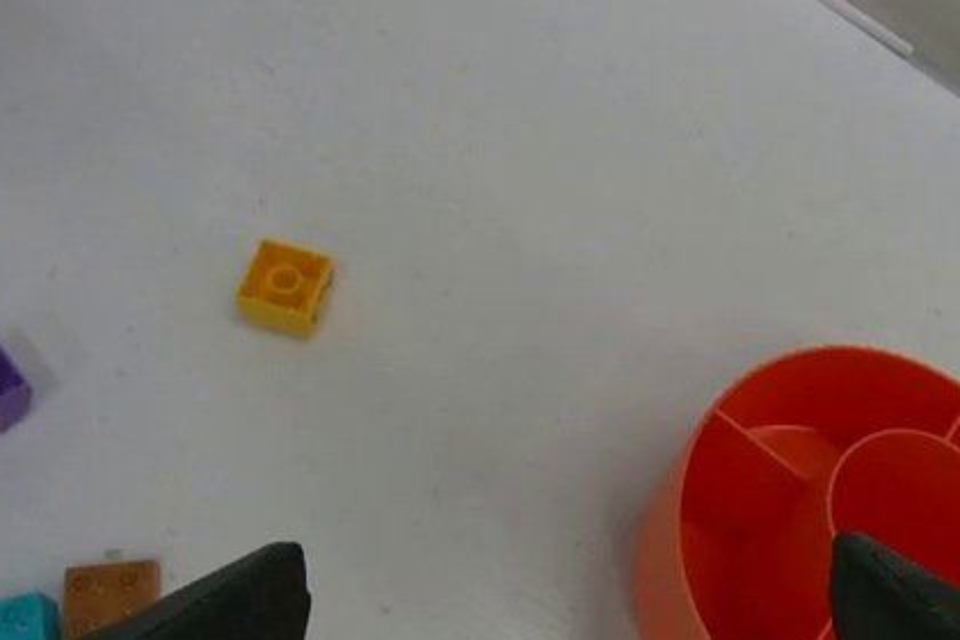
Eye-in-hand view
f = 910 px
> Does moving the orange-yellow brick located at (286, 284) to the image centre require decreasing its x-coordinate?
no
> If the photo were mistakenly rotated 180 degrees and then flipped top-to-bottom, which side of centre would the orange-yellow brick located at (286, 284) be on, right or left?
right
